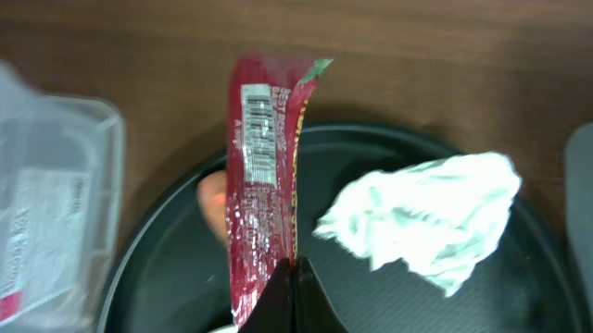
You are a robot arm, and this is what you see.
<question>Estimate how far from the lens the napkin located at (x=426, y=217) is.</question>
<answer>Around 0.222 m</answer>
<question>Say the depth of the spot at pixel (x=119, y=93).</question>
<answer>Around 0.250 m</answer>
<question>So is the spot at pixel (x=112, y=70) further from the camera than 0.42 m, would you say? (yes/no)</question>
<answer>No</answer>
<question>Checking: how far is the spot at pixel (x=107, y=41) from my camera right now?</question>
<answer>Around 0.254 m</answer>
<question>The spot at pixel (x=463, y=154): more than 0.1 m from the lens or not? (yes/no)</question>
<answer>Yes</answer>
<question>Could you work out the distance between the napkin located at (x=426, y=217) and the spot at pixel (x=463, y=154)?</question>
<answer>Around 0.055 m</answer>
